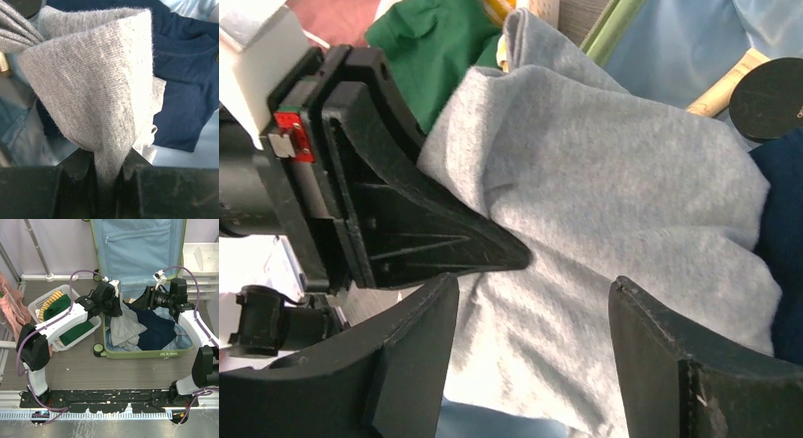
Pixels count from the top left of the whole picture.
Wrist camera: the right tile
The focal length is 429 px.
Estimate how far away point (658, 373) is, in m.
0.089
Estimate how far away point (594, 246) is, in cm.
21.1
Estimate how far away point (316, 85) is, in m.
0.155
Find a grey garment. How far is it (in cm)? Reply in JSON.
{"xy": [619, 197], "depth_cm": 22.0}
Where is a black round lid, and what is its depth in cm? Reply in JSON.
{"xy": [777, 98], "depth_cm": 29.6}
